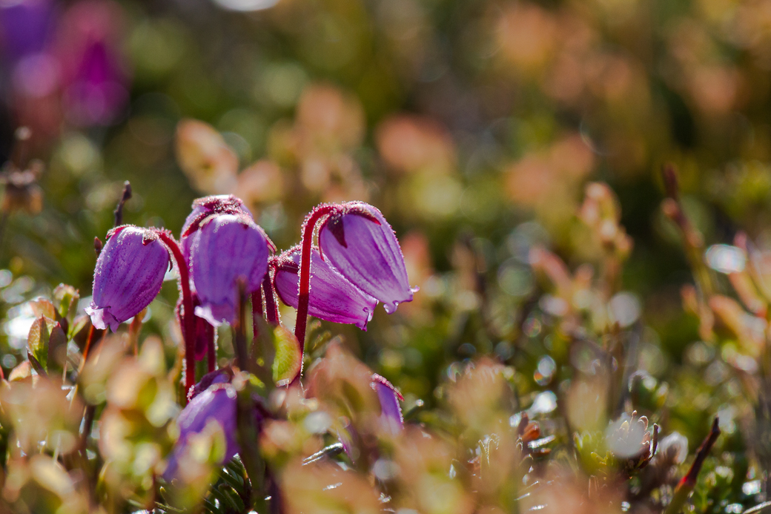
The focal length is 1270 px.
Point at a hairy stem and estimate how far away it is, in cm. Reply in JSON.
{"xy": [305, 273], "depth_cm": 8.7}
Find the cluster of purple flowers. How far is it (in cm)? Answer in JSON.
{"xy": [256, 276], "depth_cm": 8.1}
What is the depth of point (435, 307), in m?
0.119
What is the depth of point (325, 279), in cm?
9.1
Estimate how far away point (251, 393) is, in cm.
7.8
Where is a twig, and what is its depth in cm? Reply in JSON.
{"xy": [686, 229], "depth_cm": 10.7}
